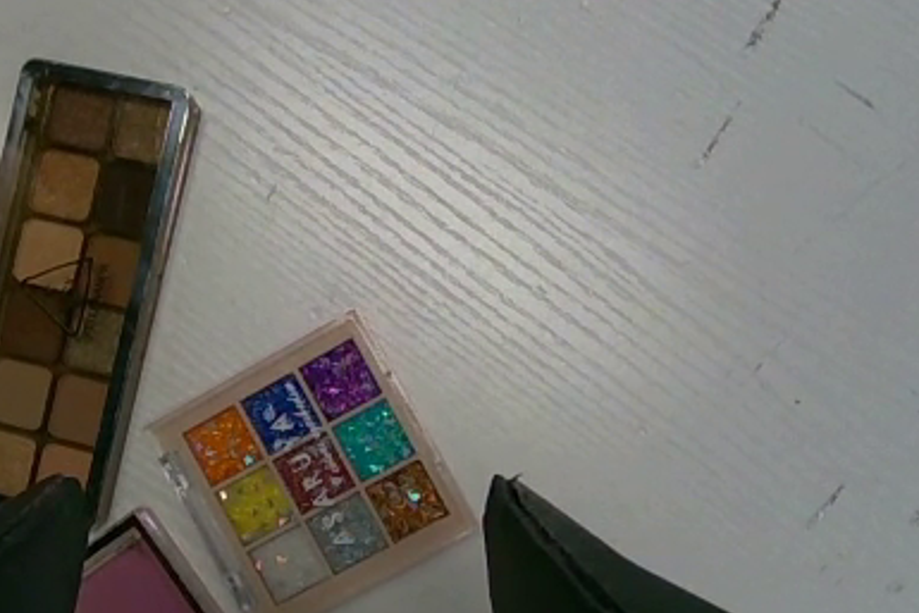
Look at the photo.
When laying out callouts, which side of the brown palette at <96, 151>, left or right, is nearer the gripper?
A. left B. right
B. right
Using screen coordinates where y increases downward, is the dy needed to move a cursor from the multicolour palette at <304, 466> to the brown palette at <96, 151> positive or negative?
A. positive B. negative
B. negative
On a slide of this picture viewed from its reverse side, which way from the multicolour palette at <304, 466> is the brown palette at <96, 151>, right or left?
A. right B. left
A. right
